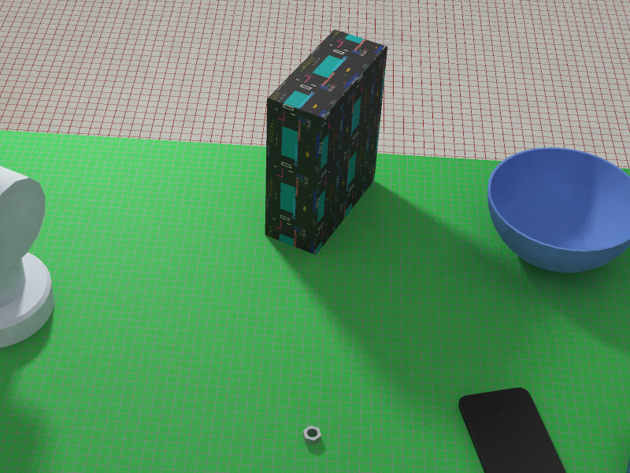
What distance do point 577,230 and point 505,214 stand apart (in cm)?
9.0

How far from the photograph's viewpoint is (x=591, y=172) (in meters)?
1.348

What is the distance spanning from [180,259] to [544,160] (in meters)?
0.447

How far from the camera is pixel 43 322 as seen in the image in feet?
3.943

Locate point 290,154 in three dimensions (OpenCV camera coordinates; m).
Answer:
(-0.026, -0.089, 1.224)

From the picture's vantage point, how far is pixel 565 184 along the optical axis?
1363 millimetres

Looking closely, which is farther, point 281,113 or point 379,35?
point 379,35

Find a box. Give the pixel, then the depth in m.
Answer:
(323,139), 1.191 m

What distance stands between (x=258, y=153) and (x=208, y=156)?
0.064m

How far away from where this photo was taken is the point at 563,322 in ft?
4.074

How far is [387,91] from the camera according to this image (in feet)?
9.134

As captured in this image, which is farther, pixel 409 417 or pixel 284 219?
pixel 284 219

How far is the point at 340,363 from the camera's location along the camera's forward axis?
1.186 meters

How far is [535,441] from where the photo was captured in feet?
3.650

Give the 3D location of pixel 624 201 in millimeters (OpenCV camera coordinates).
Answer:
(360, -41, 1320)

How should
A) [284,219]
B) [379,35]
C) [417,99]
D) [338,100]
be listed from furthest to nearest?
1. [379,35]
2. [417,99]
3. [284,219]
4. [338,100]

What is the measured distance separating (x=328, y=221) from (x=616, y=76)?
1.780 m

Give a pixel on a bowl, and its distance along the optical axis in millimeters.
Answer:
[561, 208], 1363 millimeters

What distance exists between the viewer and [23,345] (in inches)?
46.71
